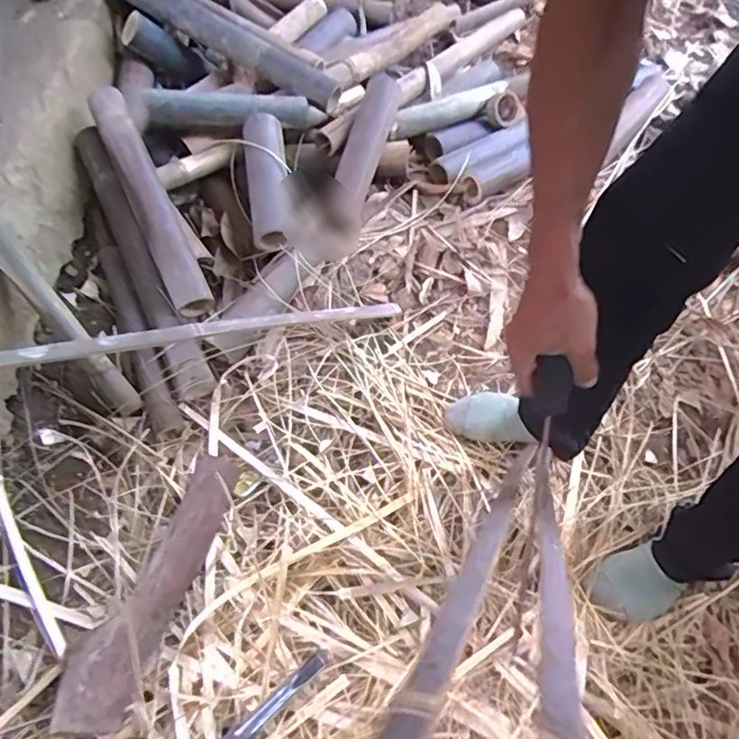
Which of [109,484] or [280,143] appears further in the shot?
[280,143]

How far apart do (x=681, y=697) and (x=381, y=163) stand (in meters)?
1.117

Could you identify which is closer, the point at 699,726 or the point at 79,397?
the point at 699,726

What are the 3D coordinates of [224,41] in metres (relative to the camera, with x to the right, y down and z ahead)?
(-0.321, -0.729, 1.205)

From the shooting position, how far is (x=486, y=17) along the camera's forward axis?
1.566 metres

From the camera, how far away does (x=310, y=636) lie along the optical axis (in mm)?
789

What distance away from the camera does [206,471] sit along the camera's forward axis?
86.0 cm

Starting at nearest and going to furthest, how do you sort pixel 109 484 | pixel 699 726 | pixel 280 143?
pixel 699 726 → pixel 109 484 → pixel 280 143

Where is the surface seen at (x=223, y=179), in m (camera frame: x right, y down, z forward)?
(-0.330, -0.427, 1.221)

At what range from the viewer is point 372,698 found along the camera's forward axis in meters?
0.735

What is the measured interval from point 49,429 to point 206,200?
0.588 metres

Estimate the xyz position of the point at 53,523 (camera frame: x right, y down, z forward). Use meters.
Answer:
(-0.503, 0.245, 0.864)

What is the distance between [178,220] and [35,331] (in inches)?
13.10

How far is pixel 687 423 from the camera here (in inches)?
38.64

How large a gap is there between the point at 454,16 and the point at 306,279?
98.4 cm

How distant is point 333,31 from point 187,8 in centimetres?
40.8

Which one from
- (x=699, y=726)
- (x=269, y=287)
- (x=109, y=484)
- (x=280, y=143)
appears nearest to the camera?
(x=699, y=726)

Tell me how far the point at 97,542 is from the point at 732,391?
3.726ft

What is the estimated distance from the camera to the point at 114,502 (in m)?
0.880

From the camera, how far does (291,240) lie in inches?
43.27

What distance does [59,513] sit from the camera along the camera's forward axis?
2.858 feet

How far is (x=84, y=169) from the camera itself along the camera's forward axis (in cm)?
107.6

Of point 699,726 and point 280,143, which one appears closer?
point 699,726
